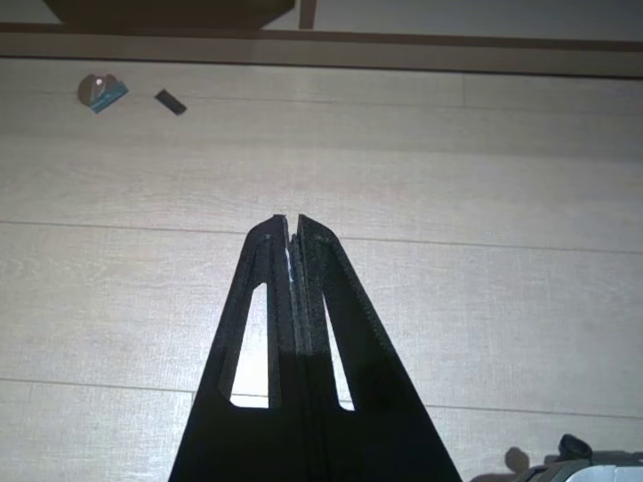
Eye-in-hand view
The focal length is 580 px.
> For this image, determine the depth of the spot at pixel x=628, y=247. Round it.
roughly 0.76 m
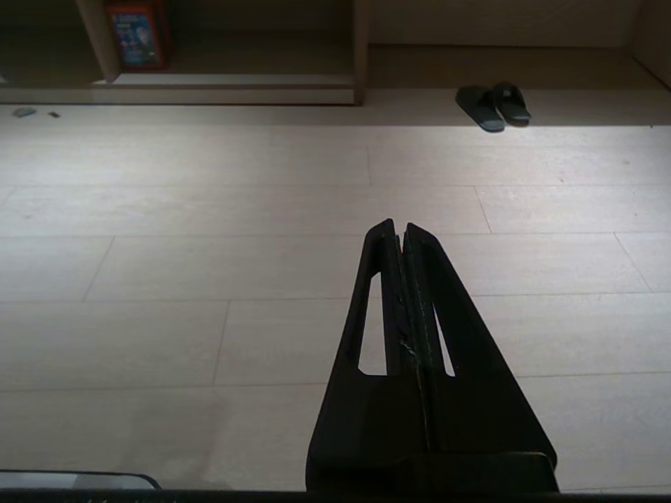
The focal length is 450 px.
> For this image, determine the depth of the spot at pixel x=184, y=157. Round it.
roughly 1.32 m
